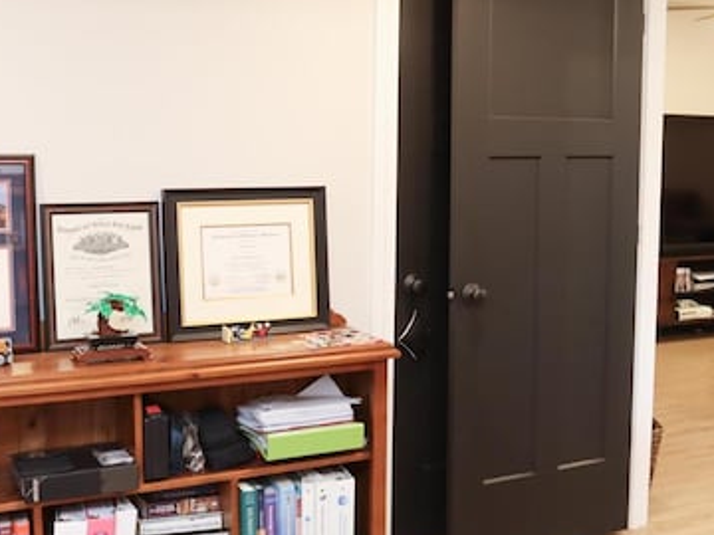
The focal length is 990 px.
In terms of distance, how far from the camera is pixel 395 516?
3.37m

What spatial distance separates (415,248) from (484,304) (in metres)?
0.29

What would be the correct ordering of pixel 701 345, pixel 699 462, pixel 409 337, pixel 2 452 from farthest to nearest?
1. pixel 701 345
2. pixel 699 462
3. pixel 409 337
4. pixel 2 452

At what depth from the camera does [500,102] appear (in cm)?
314

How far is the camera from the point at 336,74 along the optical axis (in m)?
3.07

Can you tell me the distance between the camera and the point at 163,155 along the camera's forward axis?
9.44ft

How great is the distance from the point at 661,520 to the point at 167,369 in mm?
2114

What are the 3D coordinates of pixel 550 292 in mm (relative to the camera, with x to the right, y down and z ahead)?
(648, 83, 3315)

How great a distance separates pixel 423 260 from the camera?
10.8 feet

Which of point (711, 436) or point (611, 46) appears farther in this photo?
point (711, 436)

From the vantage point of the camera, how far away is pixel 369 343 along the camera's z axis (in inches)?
114

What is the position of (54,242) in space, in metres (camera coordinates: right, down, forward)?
(-0.83, -0.07, 2.74)

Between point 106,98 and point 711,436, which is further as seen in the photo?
point 711,436

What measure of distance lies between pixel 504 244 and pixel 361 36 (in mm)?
805

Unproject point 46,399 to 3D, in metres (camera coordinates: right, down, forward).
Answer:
(-0.76, 0.32, 2.46)

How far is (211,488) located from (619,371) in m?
1.50

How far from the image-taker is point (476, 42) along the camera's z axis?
3.06 meters

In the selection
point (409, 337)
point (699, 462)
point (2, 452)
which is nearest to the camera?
point (2, 452)

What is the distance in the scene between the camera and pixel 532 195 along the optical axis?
324 centimetres

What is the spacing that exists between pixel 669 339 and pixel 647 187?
148 inches

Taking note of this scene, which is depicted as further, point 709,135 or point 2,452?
point 709,135

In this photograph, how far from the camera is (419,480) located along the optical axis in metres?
3.39

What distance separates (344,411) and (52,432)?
0.82m
